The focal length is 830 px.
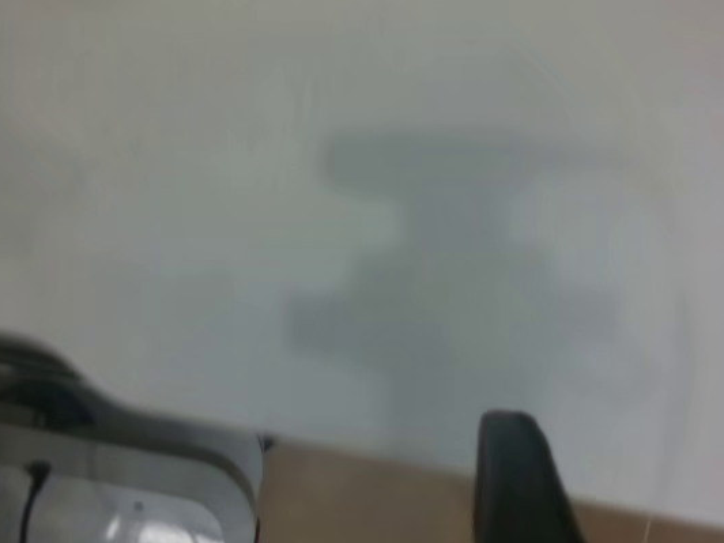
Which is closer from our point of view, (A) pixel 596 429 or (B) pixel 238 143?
(B) pixel 238 143

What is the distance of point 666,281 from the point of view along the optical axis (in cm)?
42.3

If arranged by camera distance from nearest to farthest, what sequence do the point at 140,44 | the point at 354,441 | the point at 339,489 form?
the point at 140,44
the point at 354,441
the point at 339,489

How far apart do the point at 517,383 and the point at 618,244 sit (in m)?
0.09

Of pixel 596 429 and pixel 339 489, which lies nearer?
pixel 596 429

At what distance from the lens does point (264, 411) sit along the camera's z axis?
1.356ft

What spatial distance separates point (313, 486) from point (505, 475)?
1173mm

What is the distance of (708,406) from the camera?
433 millimetres

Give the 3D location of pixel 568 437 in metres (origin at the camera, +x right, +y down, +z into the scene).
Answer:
(0.105, 0.085, 0.428)

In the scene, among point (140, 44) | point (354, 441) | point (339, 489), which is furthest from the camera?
point (339, 489)

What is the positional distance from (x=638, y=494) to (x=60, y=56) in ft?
1.18

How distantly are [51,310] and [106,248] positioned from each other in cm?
4.1

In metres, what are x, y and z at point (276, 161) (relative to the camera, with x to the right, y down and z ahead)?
(-0.041, -0.053, 0.398)

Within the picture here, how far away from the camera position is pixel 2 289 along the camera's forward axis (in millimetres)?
395

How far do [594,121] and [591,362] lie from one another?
0.12 meters

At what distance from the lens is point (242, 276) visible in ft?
1.32

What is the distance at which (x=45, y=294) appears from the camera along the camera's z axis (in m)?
0.40

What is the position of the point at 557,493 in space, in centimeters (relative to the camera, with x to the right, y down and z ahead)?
(2.4, 2.7, 10.2)

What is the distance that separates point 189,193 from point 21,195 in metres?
0.08

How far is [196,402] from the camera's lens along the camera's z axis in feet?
1.34

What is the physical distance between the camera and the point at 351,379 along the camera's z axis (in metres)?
0.41

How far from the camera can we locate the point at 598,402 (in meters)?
0.43
